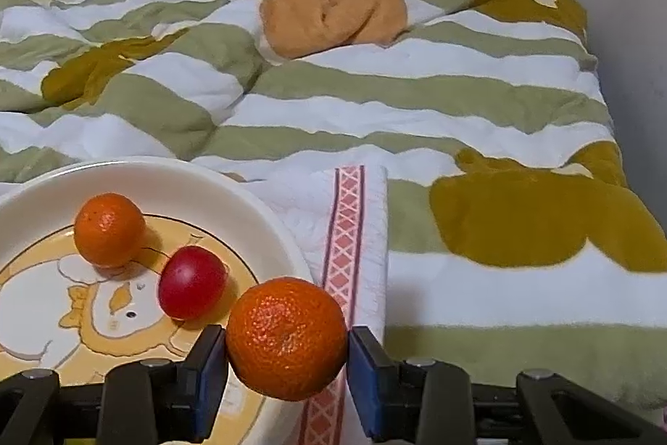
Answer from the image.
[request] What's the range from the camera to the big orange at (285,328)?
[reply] It's 13.4 cm away.
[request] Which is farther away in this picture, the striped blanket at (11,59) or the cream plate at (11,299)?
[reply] Probably the striped blanket.
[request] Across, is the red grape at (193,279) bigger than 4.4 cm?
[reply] no
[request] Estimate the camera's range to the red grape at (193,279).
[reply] The red grape at (193,279) sits about 23.9 cm away.
